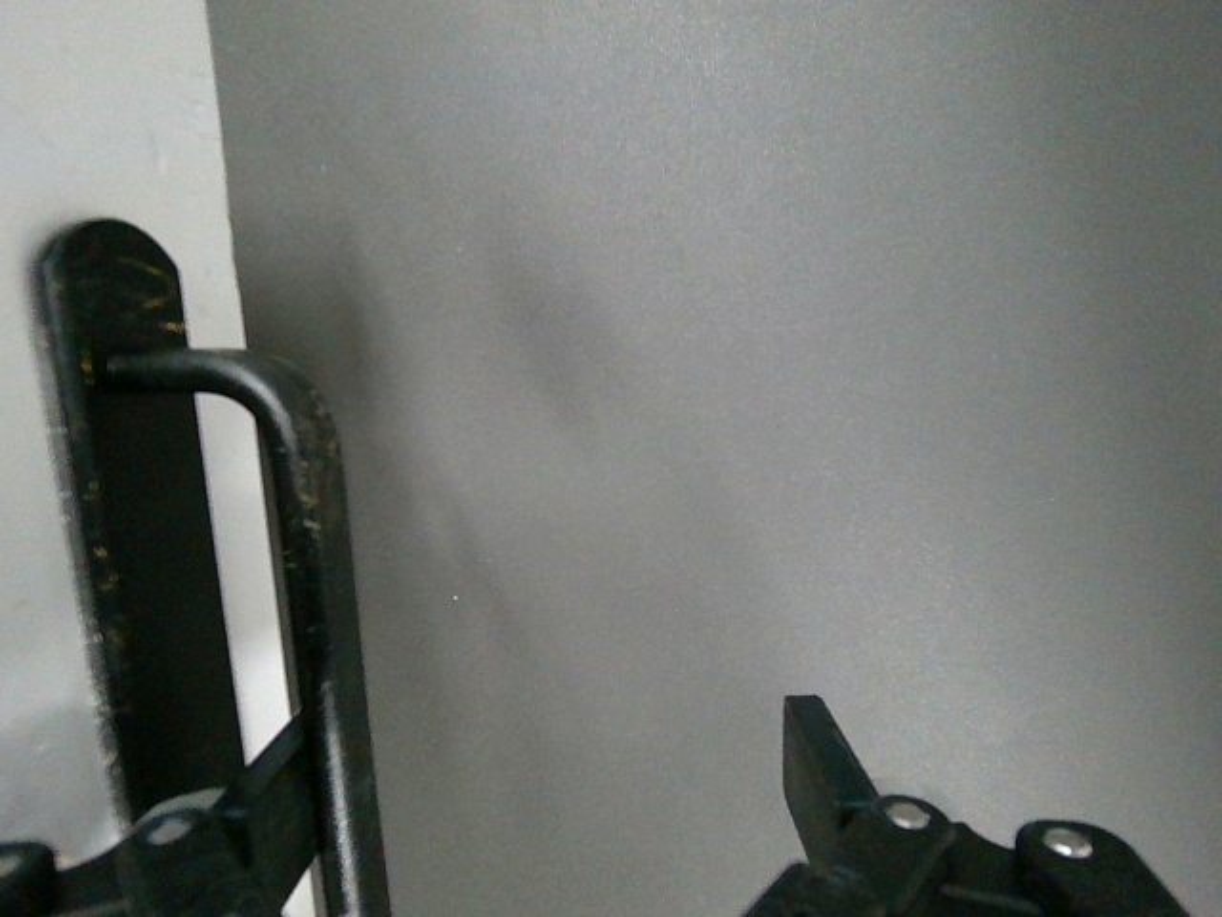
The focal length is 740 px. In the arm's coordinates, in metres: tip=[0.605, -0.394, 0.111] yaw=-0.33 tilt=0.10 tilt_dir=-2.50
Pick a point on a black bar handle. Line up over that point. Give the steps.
Black bar handle: at (314, 572)
Where the gripper would land: (607, 576)
Gap right in the picture ≈ -0.033 m
Gap up in the picture ≈ 0.054 m
Picture right, in the arm's axes = (cos(yaw), sin(yaw)) = (cos(-0.33), sin(-0.33)) = (0.946, -0.324)
Picture up, in the arm's axes = (-sin(yaw), cos(yaw)) = (0.324, 0.946)
Move = gap right * picture right + gap up * picture up = -0.033 * (0.946, -0.324) + 0.054 * (0.324, 0.946) = (-0.014, 0.062) m
New position = tip + move = (0.605, -0.394) + (-0.014, 0.062) = (0.591, -0.332) m
Length of the move = sqrt((-0.014)^2 + 0.062^2) = 0.064 m
Lined up to begin with (within 0.02 m)? 0.064 >= 0.02, so no
